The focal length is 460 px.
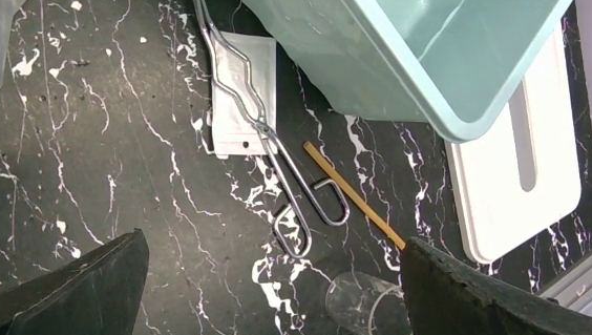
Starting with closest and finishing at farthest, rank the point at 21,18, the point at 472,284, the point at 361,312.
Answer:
the point at 472,284
the point at 21,18
the point at 361,312

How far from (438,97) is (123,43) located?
22.2 centimetres

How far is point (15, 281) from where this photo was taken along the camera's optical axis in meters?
0.295

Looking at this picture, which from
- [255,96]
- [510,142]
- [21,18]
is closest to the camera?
[21,18]

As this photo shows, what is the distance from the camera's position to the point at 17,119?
11.55 inches

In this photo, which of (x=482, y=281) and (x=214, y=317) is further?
(x=214, y=317)

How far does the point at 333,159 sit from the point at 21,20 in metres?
0.267

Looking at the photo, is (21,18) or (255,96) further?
(255,96)

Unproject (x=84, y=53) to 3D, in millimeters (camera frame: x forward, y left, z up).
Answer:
(314, 148, 80)

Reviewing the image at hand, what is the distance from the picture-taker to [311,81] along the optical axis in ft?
1.316

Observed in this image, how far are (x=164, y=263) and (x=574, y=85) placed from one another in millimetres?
578

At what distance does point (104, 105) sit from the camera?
0.322m

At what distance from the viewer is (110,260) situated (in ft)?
0.378

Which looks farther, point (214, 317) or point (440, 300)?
point (214, 317)

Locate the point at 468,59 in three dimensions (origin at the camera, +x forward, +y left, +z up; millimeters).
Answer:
(369, -137, 86)

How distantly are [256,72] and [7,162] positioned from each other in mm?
195

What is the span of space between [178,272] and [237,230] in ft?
0.193

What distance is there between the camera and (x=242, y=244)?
1.250 ft

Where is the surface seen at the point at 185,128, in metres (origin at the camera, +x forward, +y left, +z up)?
(0.352, 0.086, 0.030)

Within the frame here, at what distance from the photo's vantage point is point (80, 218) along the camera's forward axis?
0.315m

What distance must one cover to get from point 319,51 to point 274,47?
0.187ft

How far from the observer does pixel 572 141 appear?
1.956 feet

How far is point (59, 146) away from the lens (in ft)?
1.008
